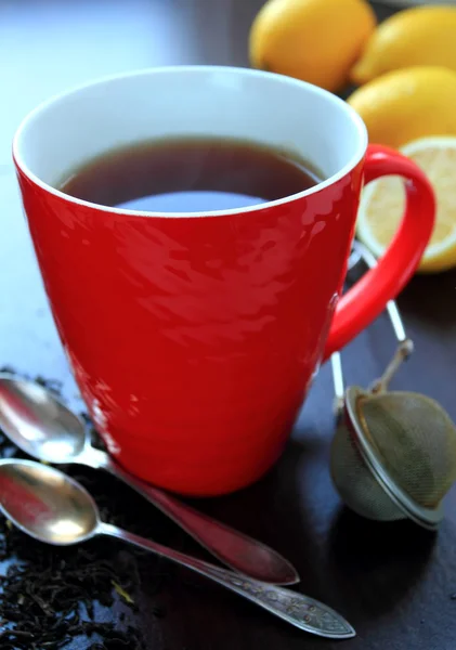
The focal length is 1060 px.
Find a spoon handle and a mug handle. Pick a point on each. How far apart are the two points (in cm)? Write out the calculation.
Spoon handle: pixel (252, 590), depth ~ 28.7 cm
Mug handle: pixel (392, 257), depth ~ 32.6 cm
Difference in the image plane ~ 10.3 cm
Depth difference = 32.6 - 28.7 = 3.9 cm
Total distance = sqrt(difference in the image plane**2 + depth difference**2) = sqrt(10.3**2 + 3.9**2) = 11.0 cm
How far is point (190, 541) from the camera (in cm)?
30.4
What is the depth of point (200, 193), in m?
0.32
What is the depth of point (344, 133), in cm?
28.7
